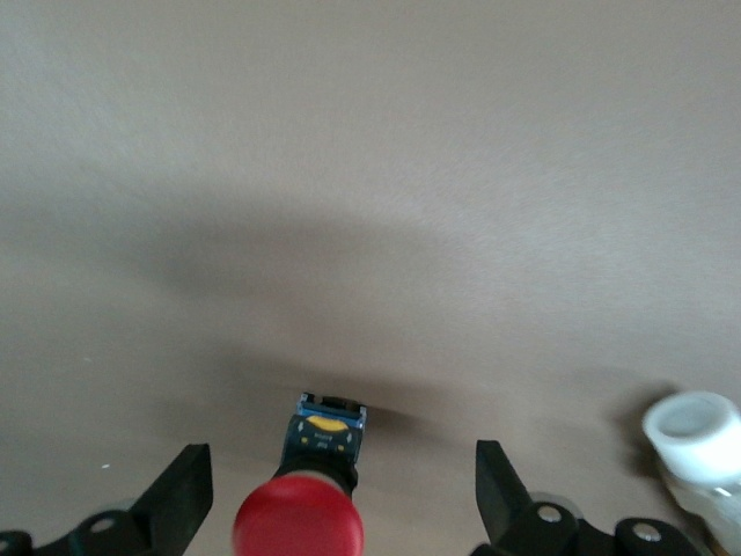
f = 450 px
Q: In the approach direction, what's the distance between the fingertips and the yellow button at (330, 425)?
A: Looks like 0.5 cm.
